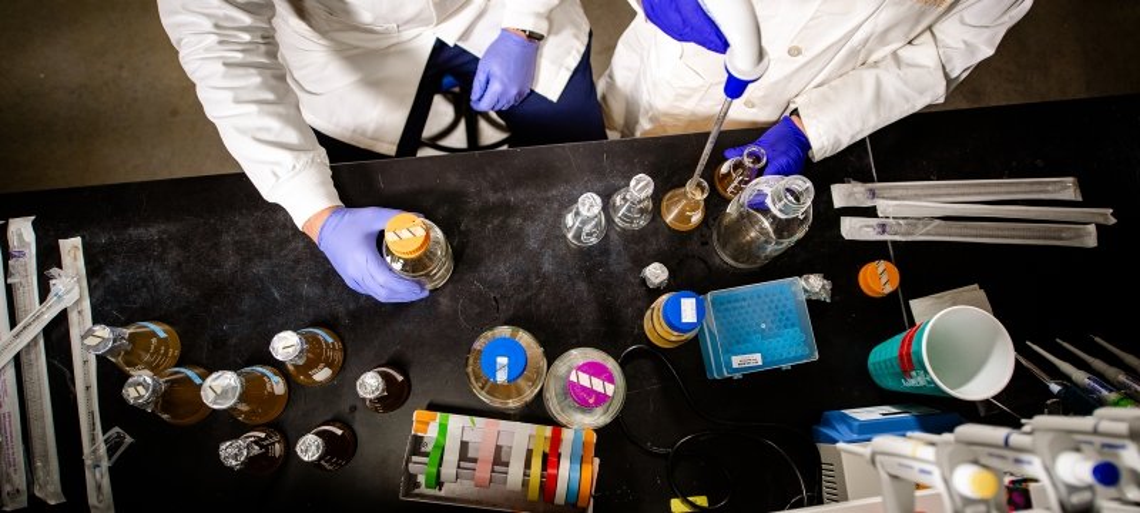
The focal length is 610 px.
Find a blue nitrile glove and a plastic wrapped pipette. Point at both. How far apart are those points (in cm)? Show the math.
Blue nitrile glove: pixel (364, 254), depth ~ 72.8 cm
Plastic wrapped pipette: pixel (965, 231), depth ~ 80.5 cm
Difference in the image plane ~ 76.6 cm
Depth difference = 80.5 - 72.8 = 7.7 cm
Distance = sqrt(difference in the image plane**2 + depth difference**2) = sqrt(76.6**2 + 7.7**2) = 77.0 cm
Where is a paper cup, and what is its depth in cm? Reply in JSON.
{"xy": [946, 356], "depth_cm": 67.7}
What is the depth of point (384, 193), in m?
0.801
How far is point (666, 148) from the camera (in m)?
0.814
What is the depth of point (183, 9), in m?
0.746
